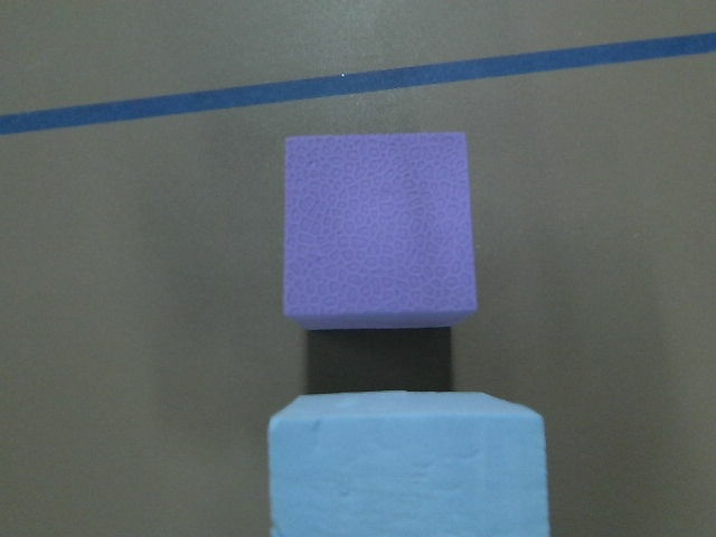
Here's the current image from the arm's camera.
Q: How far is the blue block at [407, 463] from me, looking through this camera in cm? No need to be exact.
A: 11
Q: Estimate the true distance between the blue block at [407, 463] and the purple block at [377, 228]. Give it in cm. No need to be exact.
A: 8
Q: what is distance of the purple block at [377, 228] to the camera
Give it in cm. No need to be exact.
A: 17
